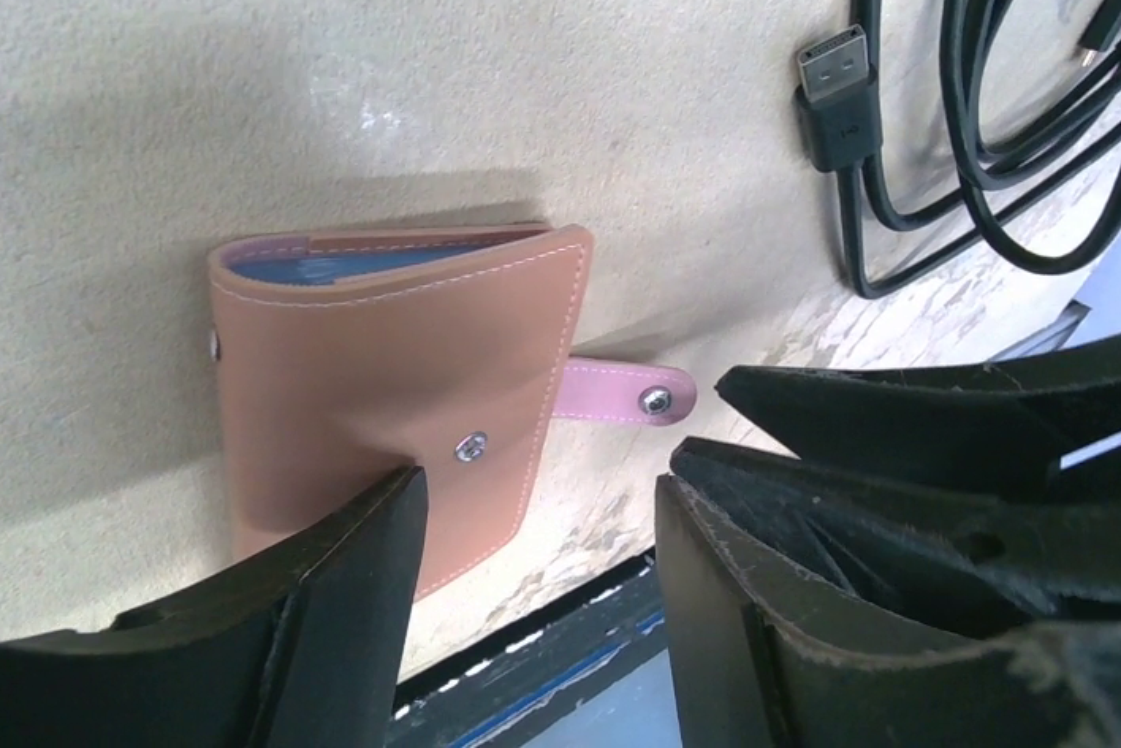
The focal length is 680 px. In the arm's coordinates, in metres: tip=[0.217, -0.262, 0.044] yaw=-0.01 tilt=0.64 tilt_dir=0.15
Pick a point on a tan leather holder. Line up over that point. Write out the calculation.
Tan leather holder: at (398, 360)
Going straight down, the gripper lands at: (492, 433)
Gap right in the picture ~ -0.019 m
Gap up in the picture ~ 0.034 m
Picture right, in the arm's axes = (cos(yaw), sin(yaw)) = (cos(-0.01), sin(-0.01)) = (1.000, -0.010)
Picture up, in the arm's axes = (-sin(yaw), cos(yaw)) = (0.010, 1.000)
Move = gap right * picture right + gap up * picture up = -0.019 * (1.000, -0.010) + 0.034 * (0.010, 1.000) = (-0.019, 0.034) m
Goal = tip + move = (0.217, -0.262) + (-0.019, 0.034) = (0.198, -0.228) m
Distance to move = sqrt((-0.019)**2 + 0.034**2) = 0.039 m
Lined up already (within 0.02 m)? 0.039 >= 0.02, so no
